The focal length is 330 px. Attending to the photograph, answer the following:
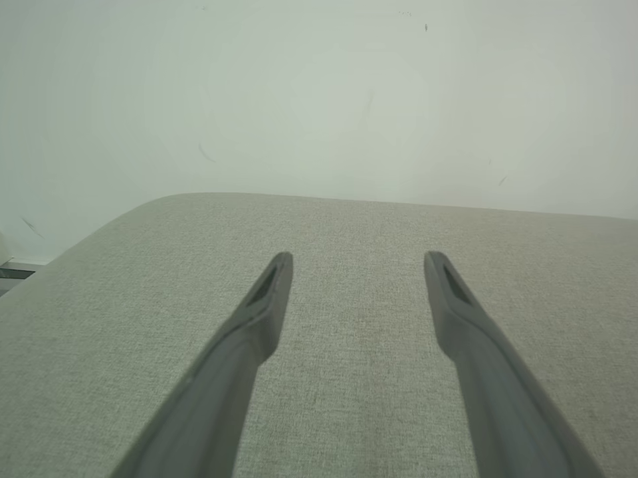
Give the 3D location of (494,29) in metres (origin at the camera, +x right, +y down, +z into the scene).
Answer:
(0.288, -0.347, 0.501)

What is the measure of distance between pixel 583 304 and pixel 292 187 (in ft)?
1.728

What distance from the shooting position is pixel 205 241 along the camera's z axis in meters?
0.367

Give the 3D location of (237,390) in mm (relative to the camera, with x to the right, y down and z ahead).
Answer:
(-18, 34, 71)

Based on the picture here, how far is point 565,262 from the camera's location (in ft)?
1.012

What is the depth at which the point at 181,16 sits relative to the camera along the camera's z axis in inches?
22.10

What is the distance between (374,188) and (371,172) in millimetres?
34

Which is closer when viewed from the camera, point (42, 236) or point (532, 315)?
point (532, 315)

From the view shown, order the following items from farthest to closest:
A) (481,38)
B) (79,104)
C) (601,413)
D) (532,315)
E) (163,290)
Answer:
(79,104) → (481,38) → (163,290) → (532,315) → (601,413)

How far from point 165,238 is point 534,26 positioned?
2.106ft

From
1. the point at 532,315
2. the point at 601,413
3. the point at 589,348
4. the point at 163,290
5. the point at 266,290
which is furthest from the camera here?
the point at 163,290

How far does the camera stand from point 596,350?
0.213 metres

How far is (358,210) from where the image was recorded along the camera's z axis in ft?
1.451

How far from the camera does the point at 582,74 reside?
506 millimetres

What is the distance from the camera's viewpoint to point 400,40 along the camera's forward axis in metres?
0.531

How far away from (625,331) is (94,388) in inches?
15.68

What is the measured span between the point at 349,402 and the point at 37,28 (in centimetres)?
80.4

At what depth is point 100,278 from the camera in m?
0.319

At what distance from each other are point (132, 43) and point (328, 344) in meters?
0.638

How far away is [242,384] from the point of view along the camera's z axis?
0.242ft

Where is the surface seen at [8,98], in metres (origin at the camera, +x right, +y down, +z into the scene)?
(-0.594, -0.270, 0.652)

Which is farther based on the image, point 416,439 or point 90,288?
point 90,288

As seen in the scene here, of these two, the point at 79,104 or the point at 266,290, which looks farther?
the point at 79,104
